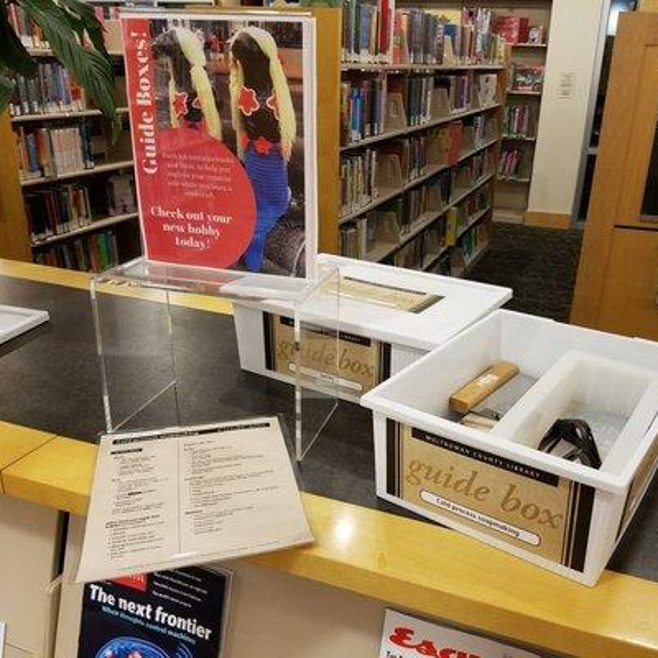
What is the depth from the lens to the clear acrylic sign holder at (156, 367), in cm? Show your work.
Edge pixels: (94, 327), (338, 327)
Physical size across the view ~ 35.9 cm
Size in pixels = 338 - 94 = 244 px
Focal length ~ 660 px
Depth = focal length * physical size / size in pixels = 660 * 35.9 / 244 = 97.1 cm
